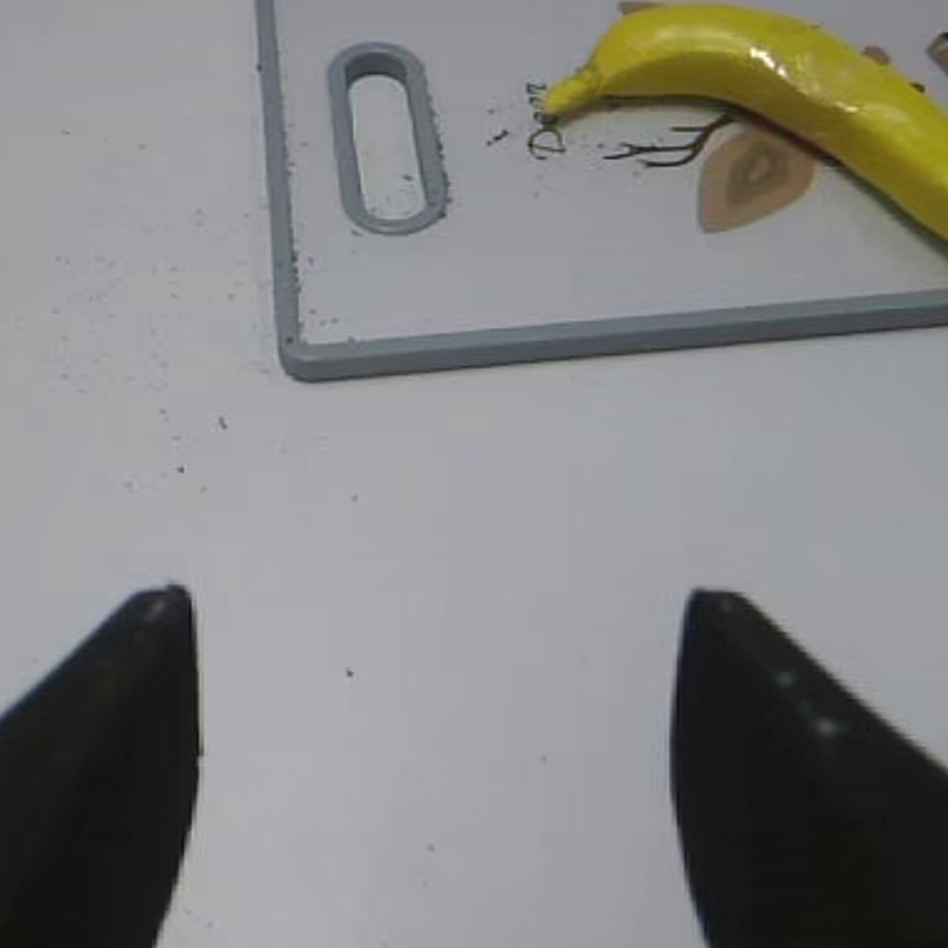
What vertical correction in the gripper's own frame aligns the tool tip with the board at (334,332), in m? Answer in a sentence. The gripper's vertical error to the board at (334,332), expressed in its own frame, is 0.066 m down.
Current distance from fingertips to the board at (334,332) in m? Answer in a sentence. Measured at the fingertips, my distance to the board at (334,332) is 0.304 m.
